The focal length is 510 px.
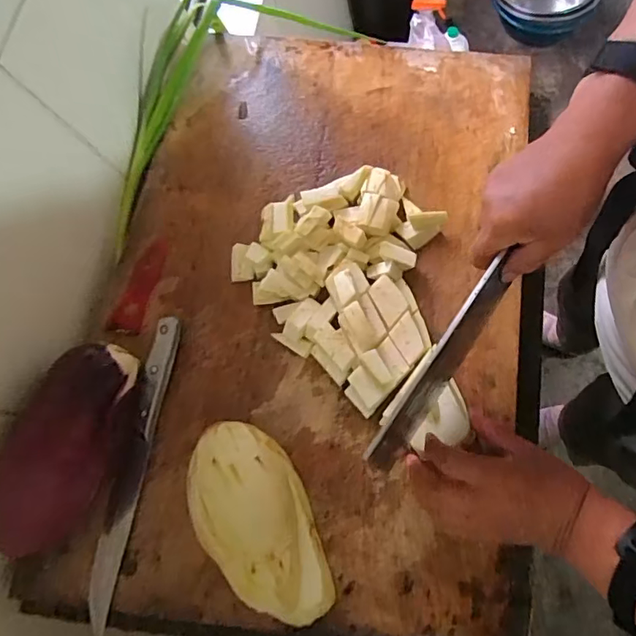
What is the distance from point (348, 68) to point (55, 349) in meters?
0.42

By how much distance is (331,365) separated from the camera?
46.8 centimetres

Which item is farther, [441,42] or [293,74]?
[441,42]

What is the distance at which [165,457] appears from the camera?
19.20 inches

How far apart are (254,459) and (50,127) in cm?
34.3

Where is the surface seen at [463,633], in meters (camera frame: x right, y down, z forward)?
(0.116, 0.242, 0.403)

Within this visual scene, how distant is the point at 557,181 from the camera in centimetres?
30.1

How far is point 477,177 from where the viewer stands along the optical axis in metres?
0.50

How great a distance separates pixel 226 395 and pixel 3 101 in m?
0.30

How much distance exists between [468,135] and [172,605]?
0.50 meters

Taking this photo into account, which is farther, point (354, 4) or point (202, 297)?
point (354, 4)

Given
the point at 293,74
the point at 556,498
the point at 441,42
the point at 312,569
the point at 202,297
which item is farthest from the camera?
the point at 441,42

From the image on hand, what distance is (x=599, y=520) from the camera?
0.34 metres

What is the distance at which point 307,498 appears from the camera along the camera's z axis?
449 mm

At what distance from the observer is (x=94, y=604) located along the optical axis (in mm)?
456

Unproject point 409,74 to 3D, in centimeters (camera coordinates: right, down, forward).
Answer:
(10.4, -27.5, 54.5)

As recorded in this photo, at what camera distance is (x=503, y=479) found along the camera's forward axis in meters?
0.36

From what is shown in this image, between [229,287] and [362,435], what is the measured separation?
0.629 ft

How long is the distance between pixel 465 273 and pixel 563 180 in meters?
0.18

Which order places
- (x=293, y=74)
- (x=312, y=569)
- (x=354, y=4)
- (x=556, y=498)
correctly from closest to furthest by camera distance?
(x=556, y=498) < (x=312, y=569) < (x=293, y=74) < (x=354, y=4)

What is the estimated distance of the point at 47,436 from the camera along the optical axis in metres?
0.45

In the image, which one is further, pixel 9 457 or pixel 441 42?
pixel 441 42

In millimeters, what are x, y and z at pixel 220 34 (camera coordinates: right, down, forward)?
(-111, -339, 617)
